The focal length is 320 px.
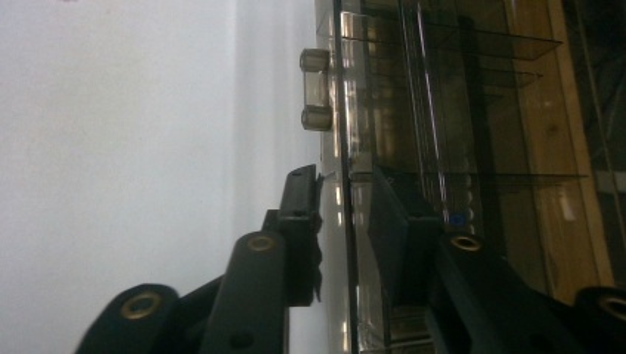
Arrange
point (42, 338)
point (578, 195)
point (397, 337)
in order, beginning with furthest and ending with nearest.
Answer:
point (578, 195), point (42, 338), point (397, 337)

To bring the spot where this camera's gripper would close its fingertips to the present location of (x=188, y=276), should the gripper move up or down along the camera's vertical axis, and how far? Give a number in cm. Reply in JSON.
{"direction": "down", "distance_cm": 5.2}

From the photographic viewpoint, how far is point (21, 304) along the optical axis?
6.54 inches

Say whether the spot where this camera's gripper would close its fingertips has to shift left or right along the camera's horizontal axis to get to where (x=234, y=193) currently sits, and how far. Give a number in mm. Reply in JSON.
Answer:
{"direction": "left", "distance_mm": 58}

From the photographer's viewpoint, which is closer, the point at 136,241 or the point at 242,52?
the point at 136,241

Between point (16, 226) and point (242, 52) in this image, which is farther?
point (242, 52)

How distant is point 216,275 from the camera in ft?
0.626

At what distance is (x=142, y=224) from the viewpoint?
0.610 feet

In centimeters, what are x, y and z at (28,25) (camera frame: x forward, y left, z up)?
(19.1, 17.0, 9.0)

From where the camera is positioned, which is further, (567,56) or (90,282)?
(567,56)

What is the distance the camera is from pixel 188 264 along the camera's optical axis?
0.617 feet

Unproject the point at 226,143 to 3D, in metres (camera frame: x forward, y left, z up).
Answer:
(0.206, 0.055, 0.021)

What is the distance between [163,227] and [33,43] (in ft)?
0.441

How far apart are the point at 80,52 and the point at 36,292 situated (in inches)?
5.52

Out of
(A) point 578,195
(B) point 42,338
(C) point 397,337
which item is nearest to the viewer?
(C) point 397,337

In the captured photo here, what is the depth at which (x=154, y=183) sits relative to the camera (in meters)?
0.191

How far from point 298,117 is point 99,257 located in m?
0.146

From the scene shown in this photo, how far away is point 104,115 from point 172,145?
43 mm

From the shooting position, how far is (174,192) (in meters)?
0.193

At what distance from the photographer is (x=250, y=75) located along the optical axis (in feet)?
0.714

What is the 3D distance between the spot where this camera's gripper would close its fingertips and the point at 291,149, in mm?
108

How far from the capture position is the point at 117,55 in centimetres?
20.0

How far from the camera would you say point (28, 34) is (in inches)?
7.49

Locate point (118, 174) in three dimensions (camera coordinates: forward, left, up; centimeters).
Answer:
(18.8, 11.4, 0.1)

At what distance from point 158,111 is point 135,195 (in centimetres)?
5.4

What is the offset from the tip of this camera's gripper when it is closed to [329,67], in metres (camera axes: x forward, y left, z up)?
(0.010, 0.002, 0.048)

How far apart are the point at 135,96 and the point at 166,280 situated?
0.114m
